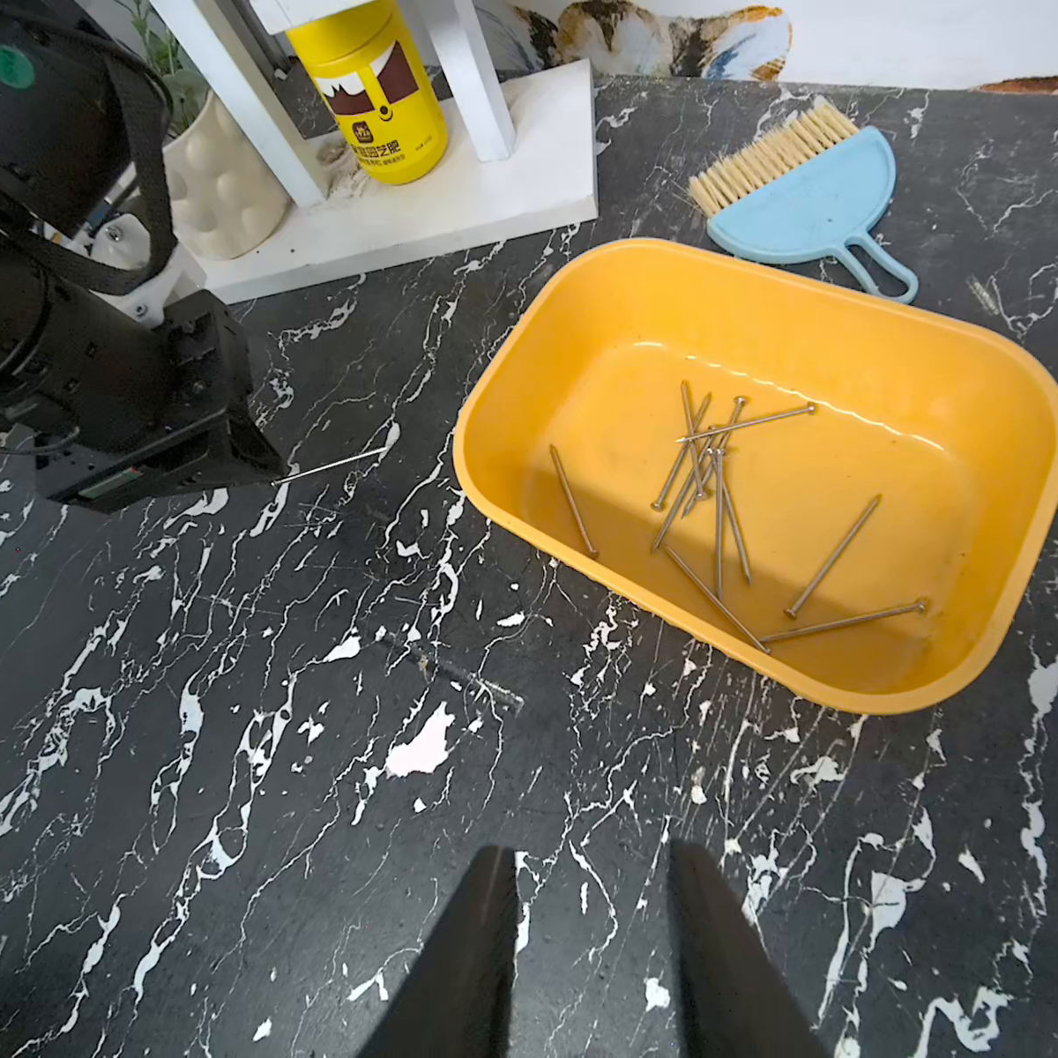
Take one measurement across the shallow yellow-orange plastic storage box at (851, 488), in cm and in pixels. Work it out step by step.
Real size ≈ 24.9 cm
Endpoints: (529, 308), (1025, 585)
Apparent size = √((1025 - 529)² + (585 - 308)²) = 568 px
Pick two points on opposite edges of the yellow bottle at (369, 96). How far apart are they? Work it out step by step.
Real size ≈ 6.9 cm
Endpoints: (332, 114), (424, 71)
Apparent size = √((424 - 332)² + (114 - 71)²) = 102 px
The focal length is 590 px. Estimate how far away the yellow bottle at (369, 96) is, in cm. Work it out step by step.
Depth = focal length · real size / apparent size = 590 · 6.9 / 102 = 39.9 cm
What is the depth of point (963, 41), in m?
0.40
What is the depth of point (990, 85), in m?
0.41
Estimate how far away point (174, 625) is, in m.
0.37
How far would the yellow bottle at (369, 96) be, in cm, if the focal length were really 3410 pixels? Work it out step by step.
Depth = focal length · real size / apparent size = 3410 · 6.9 / 102 = 230.7 cm
